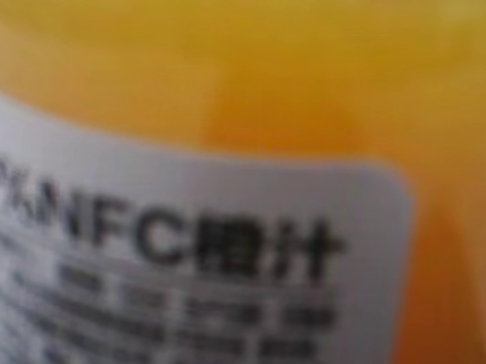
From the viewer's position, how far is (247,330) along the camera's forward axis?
53 mm

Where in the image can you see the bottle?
(252, 187)

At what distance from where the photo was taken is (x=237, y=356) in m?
0.054

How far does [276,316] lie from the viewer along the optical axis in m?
0.053

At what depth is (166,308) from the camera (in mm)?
53

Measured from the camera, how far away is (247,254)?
0.051 metres
